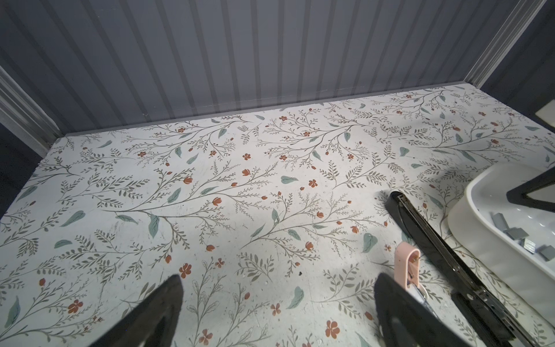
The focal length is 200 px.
To align with the gripper, the black stapler at (435, 249) must be shifted in the image frame to the left.
For the white tray at (480, 240) to line up with the gripper, a person would need to move it in this view to the left.
